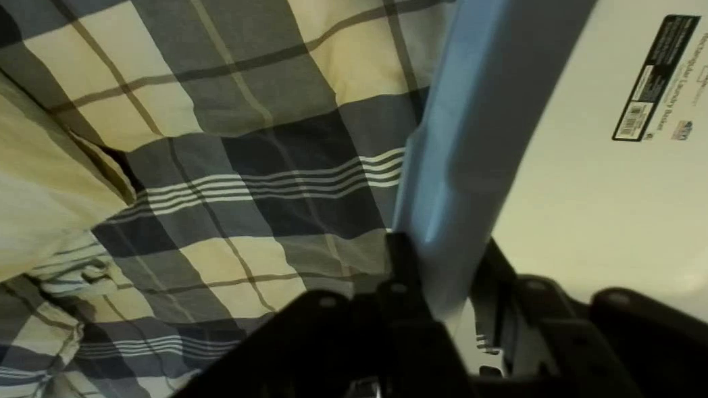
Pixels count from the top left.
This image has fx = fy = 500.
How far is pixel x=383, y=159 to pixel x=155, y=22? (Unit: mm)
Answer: 241 mm
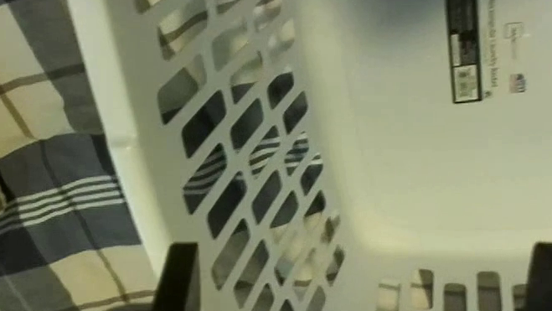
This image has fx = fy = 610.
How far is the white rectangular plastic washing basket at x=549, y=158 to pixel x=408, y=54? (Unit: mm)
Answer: 156 mm
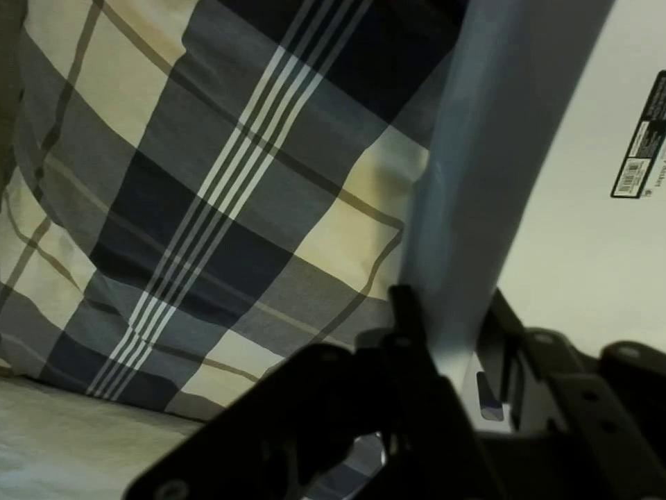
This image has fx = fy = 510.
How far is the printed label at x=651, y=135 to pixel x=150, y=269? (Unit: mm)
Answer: 447 mm
